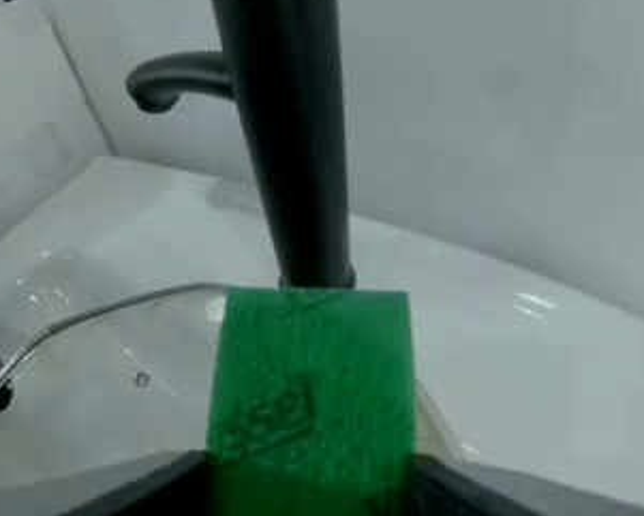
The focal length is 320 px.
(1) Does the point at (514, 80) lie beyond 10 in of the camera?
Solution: no
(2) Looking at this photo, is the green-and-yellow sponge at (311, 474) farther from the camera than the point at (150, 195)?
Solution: no
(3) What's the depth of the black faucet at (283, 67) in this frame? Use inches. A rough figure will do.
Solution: 4
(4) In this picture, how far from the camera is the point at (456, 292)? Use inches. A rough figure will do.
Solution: 7
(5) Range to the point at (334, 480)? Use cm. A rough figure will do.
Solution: 9
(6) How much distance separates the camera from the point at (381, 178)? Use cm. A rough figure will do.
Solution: 21
